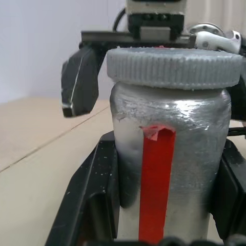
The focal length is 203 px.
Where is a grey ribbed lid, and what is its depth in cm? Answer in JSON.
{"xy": [174, 66], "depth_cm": 5.4}
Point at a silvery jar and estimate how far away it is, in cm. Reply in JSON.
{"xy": [182, 154], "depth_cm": 6.1}
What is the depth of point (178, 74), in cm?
5.5
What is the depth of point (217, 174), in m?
0.070
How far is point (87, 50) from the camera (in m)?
0.116
